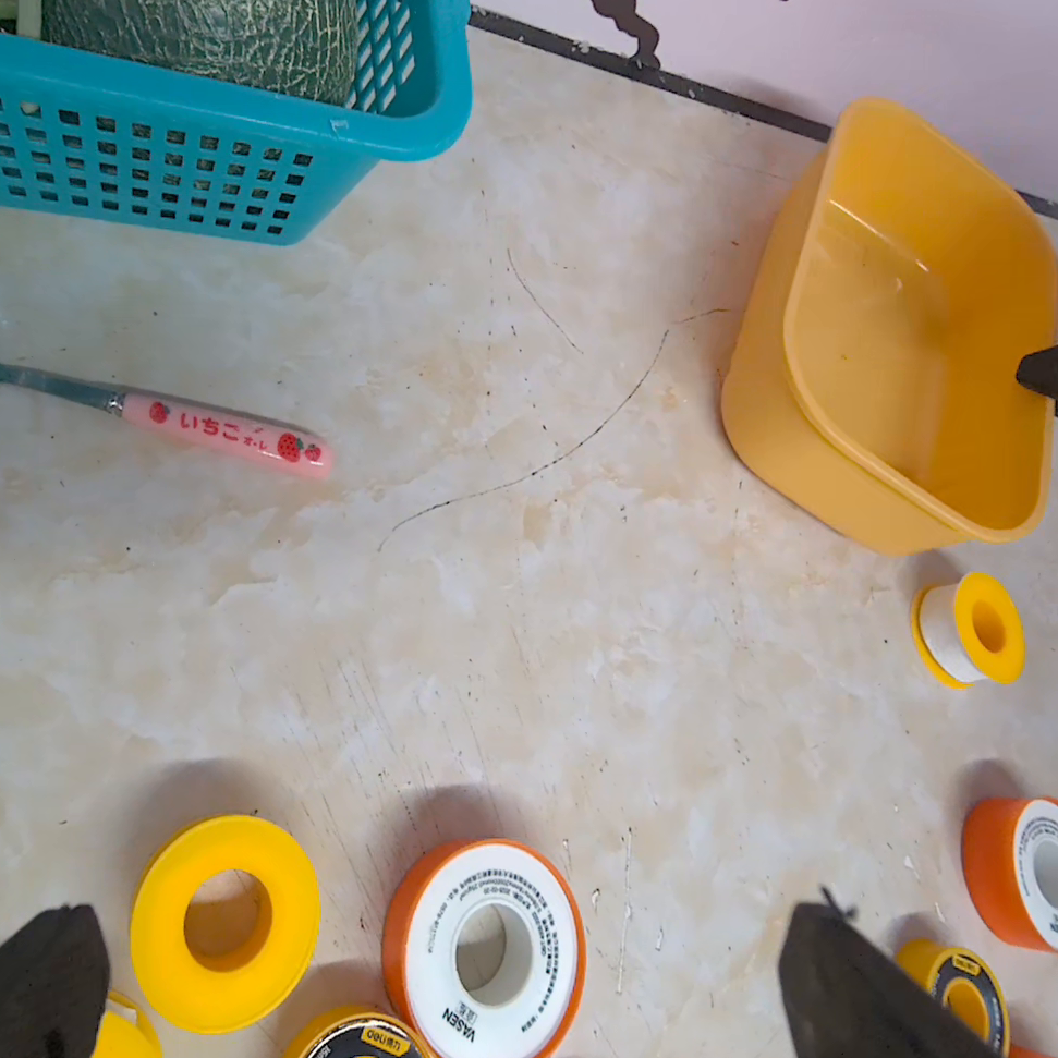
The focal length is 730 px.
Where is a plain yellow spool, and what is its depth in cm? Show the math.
Position in the image: (217, 993)
Edges: (133, 907), (315, 943)
Size in the image = √((315 - 133)² + (943 - 907)²) = 186 px
Real size ≈ 5.7 cm
Depth = focal length × real size / size in the image = 730 × 5.7 / 186 = 22.4 cm
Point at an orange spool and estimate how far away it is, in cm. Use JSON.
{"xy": [1031, 852], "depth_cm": 36.0}
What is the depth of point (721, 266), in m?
0.425
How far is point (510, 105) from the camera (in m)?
0.397
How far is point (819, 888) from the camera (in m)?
0.333
